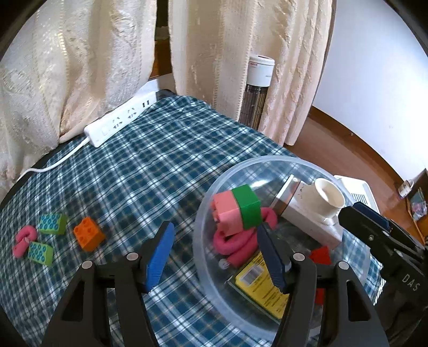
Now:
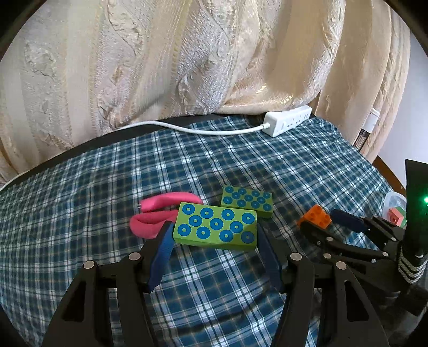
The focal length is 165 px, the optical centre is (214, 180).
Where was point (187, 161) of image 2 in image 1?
[37, 198]
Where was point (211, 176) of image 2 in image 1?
[44, 207]
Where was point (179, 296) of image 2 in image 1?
[34, 291]
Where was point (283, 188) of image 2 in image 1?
[80, 203]
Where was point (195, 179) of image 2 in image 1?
[38, 212]
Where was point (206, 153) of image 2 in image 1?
[46, 187]
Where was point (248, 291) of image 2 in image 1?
[54, 289]
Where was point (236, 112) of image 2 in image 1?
[73, 135]
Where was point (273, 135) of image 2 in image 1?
[96, 145]
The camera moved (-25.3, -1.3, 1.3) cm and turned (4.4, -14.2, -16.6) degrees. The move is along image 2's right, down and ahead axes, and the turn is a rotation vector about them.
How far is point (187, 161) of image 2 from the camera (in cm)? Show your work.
In image 1: (37, 198)
Lens distortion: too large to triangulate
Depth by eye ~ 24.3 cm
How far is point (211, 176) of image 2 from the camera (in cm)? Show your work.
In image 1: (44, 207)
Lens distortion: too large to triangulate
Depth by eye ~ 22.5 cm
